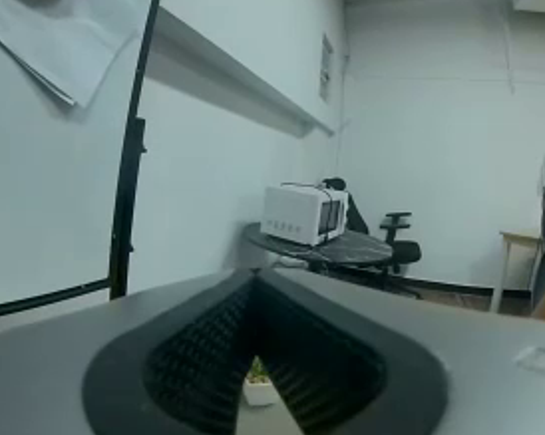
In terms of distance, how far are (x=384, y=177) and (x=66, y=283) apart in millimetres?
2958

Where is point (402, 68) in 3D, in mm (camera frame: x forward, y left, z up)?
(2720, -1397, 1492)

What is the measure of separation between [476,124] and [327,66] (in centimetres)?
163.9

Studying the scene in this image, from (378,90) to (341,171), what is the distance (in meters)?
0.959

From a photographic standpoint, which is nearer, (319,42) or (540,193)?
(319,42)

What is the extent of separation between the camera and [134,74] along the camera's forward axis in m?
0.473

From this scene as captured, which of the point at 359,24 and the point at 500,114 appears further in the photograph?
the point at 359,24

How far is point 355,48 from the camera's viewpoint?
285.3 cm

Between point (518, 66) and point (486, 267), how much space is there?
81.12 inches

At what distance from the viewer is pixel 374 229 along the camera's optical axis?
10.120ft

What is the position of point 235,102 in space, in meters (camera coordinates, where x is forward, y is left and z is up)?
(1.386, 0.183, 0.562)

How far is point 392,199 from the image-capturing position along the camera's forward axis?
2975 mm

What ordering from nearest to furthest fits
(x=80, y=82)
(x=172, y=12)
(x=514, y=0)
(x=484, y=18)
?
(x=80, y=82), (x=172, y=12), (x=514, y=0), (x=484, y=18)

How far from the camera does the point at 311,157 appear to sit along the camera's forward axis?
2708 mm

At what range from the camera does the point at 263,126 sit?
1.731m

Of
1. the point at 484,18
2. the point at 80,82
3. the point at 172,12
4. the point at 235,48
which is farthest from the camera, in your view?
the point at 484,18

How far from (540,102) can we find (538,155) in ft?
1.787

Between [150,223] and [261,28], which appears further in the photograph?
[261,28]

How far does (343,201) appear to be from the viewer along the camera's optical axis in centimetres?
167.3

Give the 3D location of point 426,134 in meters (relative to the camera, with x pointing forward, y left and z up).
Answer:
(2.755, -1.565, 0.773)

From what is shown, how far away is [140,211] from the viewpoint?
0.977 meters

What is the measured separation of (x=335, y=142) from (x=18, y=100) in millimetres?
2982

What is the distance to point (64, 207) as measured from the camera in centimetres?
42.8
